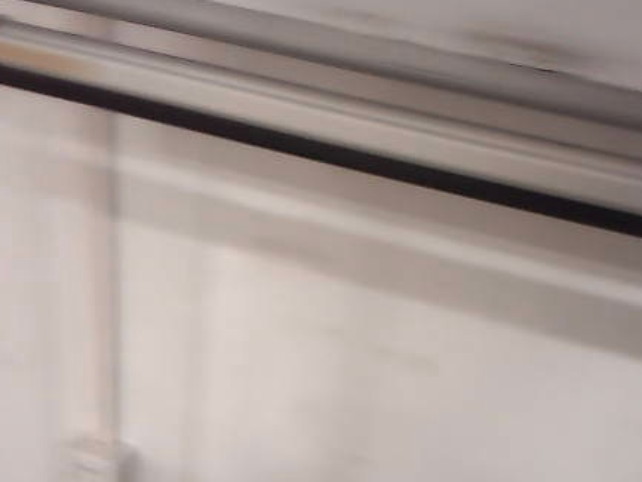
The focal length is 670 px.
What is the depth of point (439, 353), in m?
0.783
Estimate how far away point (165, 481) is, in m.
0.988
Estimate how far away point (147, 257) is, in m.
0.827
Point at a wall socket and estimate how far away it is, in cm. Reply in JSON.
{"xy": [98, 466], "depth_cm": 98.8}
